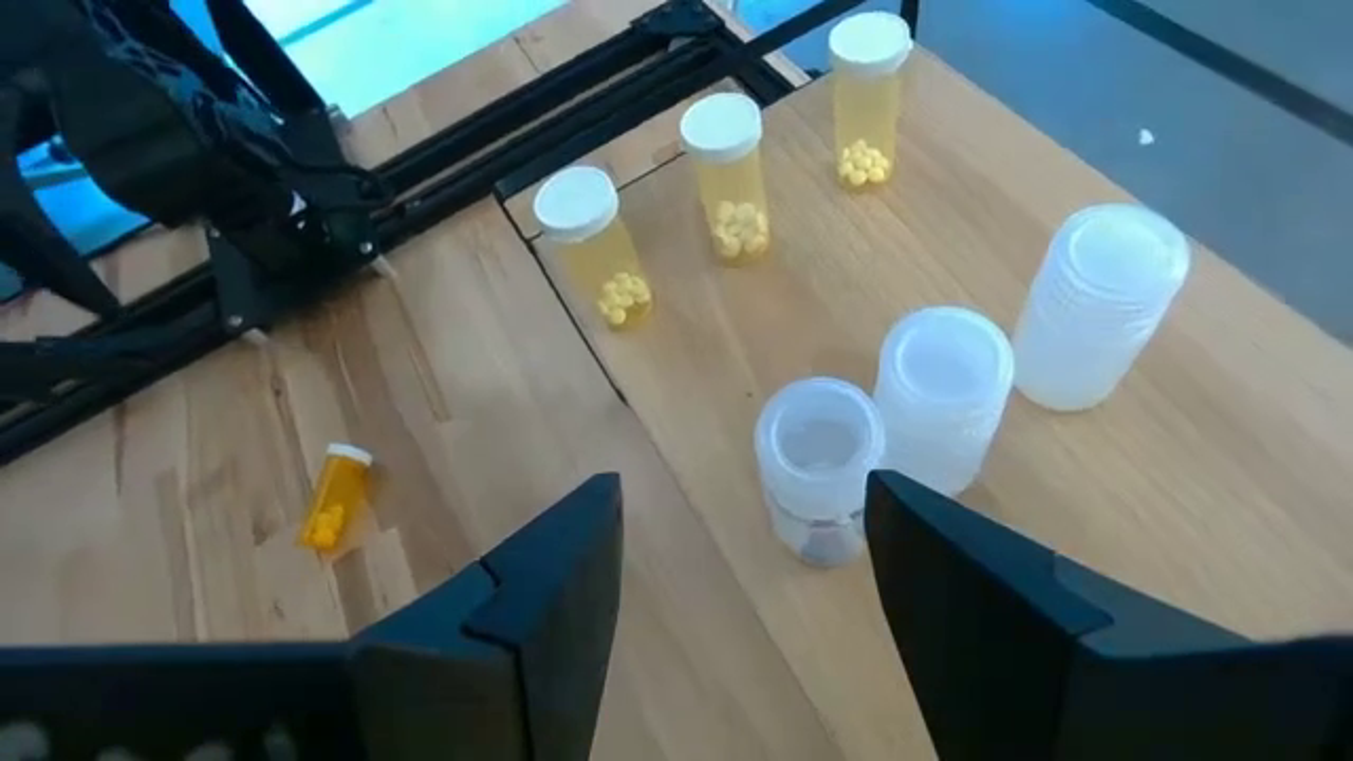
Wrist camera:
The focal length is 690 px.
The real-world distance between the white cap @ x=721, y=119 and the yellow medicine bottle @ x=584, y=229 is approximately 0.06 metres.
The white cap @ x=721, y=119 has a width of 0.03 metres.
